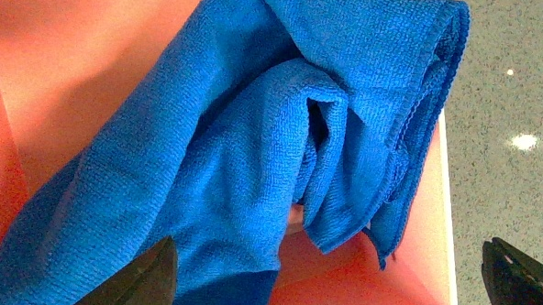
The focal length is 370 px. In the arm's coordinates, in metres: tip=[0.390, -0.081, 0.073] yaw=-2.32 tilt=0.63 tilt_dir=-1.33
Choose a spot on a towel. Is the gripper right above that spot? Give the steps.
Towel: pixel (267, 162)
Spot straight below the gripper: (234, 203)
Gap right in the picture ~ 0.012 m
Gap up in the picture ~ 0.024 m
Picture right, in the arm's axes = (cos(yaw), sin(yaw)) = (cos(-2.32), sin(-2.32)) = (-0.681, -0.732)
Picture up, in the arm's axes = (-sin(yaw), cos(yaw)) = (0.732, -0.681)
Move = gap right * picture right + gap up * picture up = 0.012 * (-0.681, -0.732) + 0.024 * (0.732, -0.681) = (0.009, -0.025) m
Target = tip + move = (0.390, -0.081) + (0.009, -0.025) = (0.399, -0.106) m
Length of the move = sqrt(0.009**2 + (-0.025)**2) = 0.027 m
Lined up (within 0.02 m)? 0.027 >= 0.02, so no
